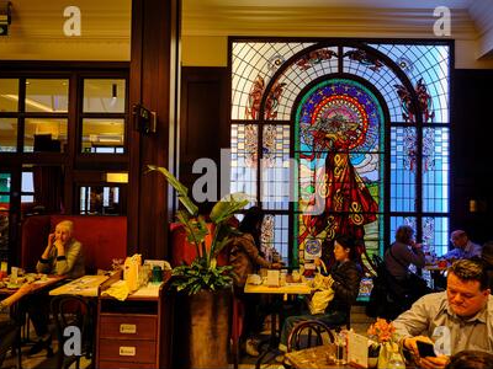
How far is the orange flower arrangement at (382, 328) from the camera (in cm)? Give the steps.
Edges: (367, 330), (395, 330)
Actual size ~ 16.3 cm
Size in pixels = 395 - 367 = 28 px
Focal length ~ 370 px
Depth = focal length * actual size / size in pixels = 370 * 16.3 / 28 = 215.4 cm
